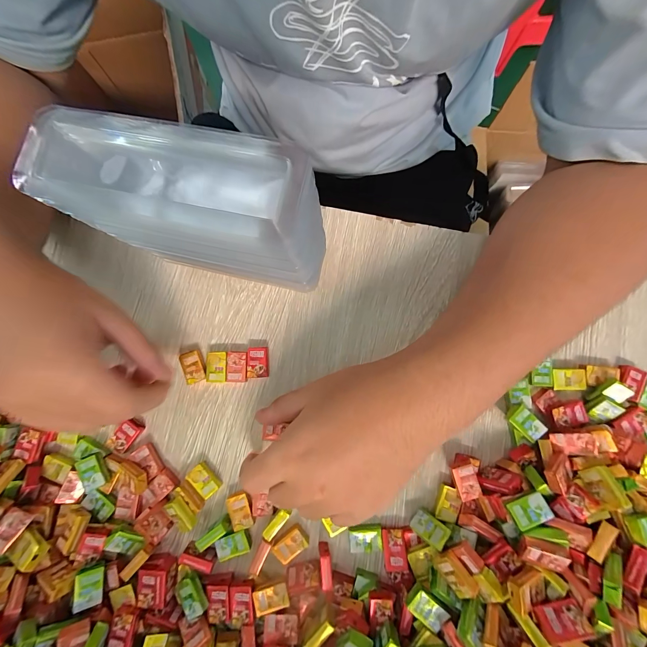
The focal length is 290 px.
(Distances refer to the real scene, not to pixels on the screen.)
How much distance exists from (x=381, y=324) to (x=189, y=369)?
169mm

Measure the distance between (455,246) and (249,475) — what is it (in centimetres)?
24.8

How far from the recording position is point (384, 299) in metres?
0.260

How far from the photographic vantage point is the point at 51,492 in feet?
0.791

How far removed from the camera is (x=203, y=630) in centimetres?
21.5

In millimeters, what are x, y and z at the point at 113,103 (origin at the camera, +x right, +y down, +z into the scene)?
(-414, -433, 580)

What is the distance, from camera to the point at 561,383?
0.242 meters

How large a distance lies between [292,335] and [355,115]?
0.823 ft

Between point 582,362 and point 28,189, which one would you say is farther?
point 582,362

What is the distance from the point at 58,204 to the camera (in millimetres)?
158

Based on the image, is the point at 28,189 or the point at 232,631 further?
the point at 232,631

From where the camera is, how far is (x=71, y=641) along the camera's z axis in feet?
0.652

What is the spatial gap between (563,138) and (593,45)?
0.055 metres

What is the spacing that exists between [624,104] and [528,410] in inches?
8.37

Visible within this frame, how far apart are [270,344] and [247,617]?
0.205 metres

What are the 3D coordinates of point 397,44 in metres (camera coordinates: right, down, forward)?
(0.056, -0.211, 0.222)

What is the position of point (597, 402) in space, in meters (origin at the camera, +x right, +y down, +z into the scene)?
(0.217, 0.062, 0.234)

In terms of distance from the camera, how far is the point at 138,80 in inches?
23.77

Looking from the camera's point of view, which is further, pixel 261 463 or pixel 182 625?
pixel 182 625

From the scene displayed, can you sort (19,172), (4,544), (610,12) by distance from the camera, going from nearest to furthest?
(19,172)
(610,12)
(4,544)

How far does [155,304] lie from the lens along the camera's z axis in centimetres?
26.2

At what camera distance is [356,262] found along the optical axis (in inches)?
10.41

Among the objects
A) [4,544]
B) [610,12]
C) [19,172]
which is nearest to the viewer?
[19,172]
